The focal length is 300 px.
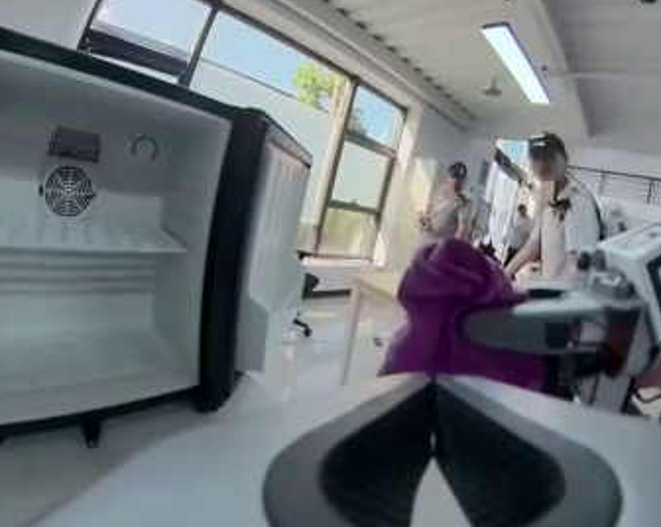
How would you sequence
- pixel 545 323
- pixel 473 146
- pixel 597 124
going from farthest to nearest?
pixel 473 146 > pixel 597 124 > pixel 545 323

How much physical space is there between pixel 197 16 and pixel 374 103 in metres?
2.020

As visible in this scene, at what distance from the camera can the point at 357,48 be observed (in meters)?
2.410

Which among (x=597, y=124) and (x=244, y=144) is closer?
(x=244, y=144)

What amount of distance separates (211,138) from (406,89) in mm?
3252

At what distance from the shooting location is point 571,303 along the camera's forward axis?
16.6 centimetres

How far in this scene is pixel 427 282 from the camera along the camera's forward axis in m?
0.200

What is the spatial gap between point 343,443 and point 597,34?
262.8 cm

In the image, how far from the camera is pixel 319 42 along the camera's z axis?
7.684 ft

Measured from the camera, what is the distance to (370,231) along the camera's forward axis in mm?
3738

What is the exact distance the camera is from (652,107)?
1.490 m

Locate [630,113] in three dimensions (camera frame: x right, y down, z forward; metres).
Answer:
(2.938, -1.539, 1.771)

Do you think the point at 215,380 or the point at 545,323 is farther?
the point at 215,380

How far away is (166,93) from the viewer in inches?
12.14

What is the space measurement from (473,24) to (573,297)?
8.524ft

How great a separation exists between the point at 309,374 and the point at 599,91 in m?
3.480

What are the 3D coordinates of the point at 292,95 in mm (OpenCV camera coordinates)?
(-438, -1589, 2689)

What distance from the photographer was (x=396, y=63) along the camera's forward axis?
2668 mm

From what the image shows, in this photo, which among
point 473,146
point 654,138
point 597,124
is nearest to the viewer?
point 654,138

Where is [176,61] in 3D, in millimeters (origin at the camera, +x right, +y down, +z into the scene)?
(-1284, -1479, 2025)

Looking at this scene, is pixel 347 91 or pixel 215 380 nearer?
pixel 215 380

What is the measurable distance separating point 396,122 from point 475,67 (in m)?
1.222

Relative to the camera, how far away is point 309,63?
264.7cm
